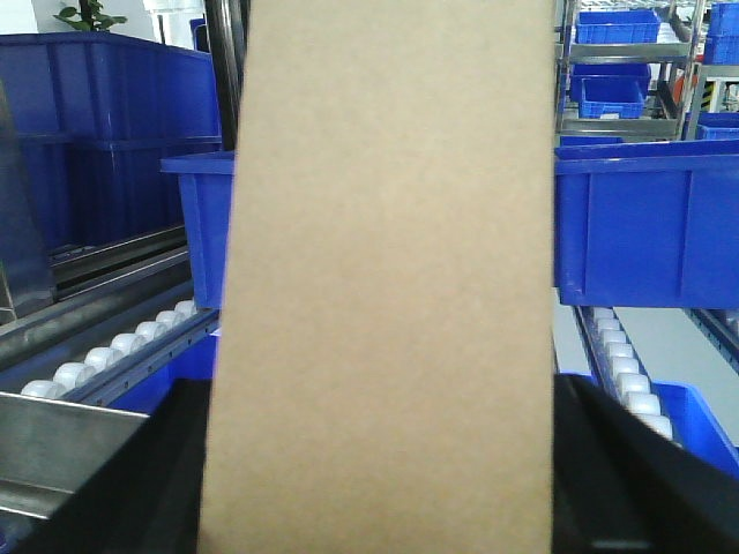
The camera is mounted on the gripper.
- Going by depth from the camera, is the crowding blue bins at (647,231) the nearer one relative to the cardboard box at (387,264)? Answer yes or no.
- No
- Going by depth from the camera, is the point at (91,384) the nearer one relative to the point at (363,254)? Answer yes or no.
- No
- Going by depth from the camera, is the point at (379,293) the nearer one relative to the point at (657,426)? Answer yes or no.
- Yes
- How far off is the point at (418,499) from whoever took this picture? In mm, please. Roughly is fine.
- The photo places the point at (418,499) at a depth of 79 mm.
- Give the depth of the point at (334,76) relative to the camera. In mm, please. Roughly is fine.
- The distance between the lens and the point at (334,76) is 86 mm.
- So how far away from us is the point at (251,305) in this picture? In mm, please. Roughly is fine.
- The distance from the camera to the point at (251,305) is 84 mm.
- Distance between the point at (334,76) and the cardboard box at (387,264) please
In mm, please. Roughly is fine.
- The point at (334,76) and the cardboard box at (387,264) sit about 29 mm from each other.
